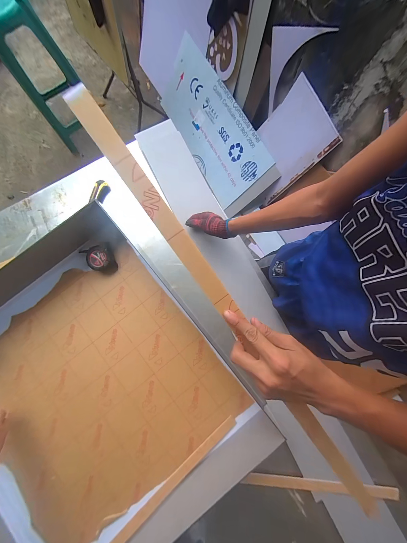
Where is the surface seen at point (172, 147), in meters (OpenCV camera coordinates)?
(-0.129, -0.511, 0.831)

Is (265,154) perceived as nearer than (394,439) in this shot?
No

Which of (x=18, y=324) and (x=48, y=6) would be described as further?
(x=48, y=6)

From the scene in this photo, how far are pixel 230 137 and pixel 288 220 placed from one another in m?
1.13

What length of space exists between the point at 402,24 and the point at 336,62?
0.22 meters

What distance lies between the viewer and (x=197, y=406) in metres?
0.60

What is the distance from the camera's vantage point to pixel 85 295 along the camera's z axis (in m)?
0.65

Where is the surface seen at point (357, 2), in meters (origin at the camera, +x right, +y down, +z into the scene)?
(0.453, -0.794, 0.594)

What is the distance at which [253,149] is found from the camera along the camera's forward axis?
1217 millimetres

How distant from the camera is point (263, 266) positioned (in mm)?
690

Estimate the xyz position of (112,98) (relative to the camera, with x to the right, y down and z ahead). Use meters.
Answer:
(-0.678, -1.293, 1.506)

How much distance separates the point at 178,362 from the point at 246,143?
4.195 ft

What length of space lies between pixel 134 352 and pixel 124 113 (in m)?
1.82

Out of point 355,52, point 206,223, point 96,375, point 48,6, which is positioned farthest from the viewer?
point 48,6

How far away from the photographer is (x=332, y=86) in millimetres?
806

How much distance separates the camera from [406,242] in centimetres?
21.9

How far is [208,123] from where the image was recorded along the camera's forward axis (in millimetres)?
1341

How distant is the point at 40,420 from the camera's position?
0.59 meters

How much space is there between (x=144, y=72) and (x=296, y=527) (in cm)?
244.2

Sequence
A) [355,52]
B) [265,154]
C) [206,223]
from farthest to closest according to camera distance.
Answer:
[265,154] > [355,52] > [206,223]

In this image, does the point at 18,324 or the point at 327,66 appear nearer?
the point at 18,324

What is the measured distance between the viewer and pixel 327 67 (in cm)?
77.6

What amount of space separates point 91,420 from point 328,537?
73.3cm
